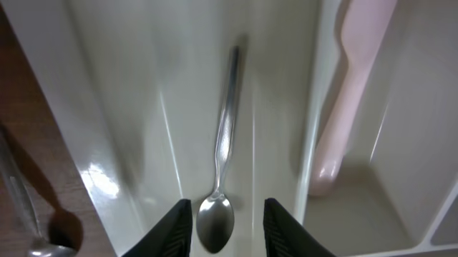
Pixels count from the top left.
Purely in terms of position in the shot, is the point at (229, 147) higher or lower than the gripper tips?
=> higher
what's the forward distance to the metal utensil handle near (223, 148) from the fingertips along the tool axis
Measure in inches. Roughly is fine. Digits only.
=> 2
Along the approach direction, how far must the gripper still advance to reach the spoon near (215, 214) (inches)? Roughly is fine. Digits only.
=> 2
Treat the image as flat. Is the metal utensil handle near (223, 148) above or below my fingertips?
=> above
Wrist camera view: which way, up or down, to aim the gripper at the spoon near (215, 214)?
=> down
